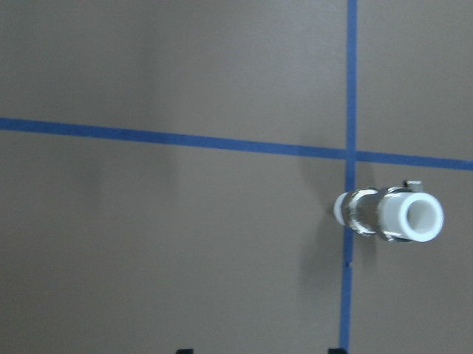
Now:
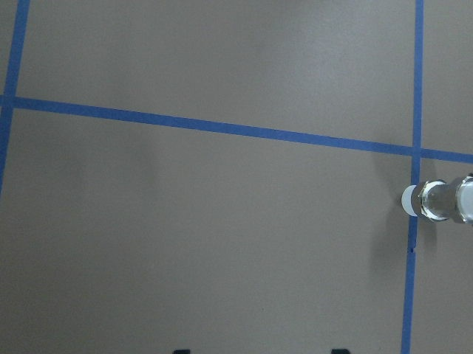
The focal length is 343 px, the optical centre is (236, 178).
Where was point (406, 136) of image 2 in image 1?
[339, 138]
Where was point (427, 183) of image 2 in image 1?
[357, 192]
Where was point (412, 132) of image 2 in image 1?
[345, 133]
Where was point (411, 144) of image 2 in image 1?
[345, 147]
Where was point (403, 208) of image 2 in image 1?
[336, 218]
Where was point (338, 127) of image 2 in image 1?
[261, 132]
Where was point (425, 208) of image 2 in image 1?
[354, 220]
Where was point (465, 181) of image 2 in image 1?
[389, 193]
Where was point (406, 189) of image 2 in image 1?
[338, 197]
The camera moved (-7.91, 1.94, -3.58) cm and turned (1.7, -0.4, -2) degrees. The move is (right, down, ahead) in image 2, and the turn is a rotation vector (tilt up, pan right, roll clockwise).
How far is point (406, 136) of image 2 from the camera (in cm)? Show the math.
In image 1: (339, 138)
Lens distortion: small
With the camera's turn undone = (339, 138) rotated by (-1.7, 0.4, 2) degrees = (342, 152)
Disparity in x = 342 - 406 = -64 px
Pixels from centre = 342 - 236 = 106 px
Depth = (focal length * move right - pixels from centre * move ahead) / disparity = (343 * (-7.91) - 106 * (-3.58)) / (-64) = (-2713.13 - (-379.48)) / (-64) = -2333.65 / (-64) = 36.5 cm
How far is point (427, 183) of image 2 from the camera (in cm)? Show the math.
In image 1: (357, 192)
Lens distortion: small
With the camera's turn undone = (357, 192) rotated by (-1.7, 0.4, 2) degrees = (359, 207)
Disparity in x = 359 - 427 = -68 px
Pixels from centre = 359 - 236 = 123 px
Depth = (focal length * move right - pixels from centre * move ahead) / disparity = (343 * (-7.91) - 123 * (-3.58)) / (-68) = (-2713.13 - (-440.34)) / (-68) = -2272.79 / (-68) = 33.4 cm
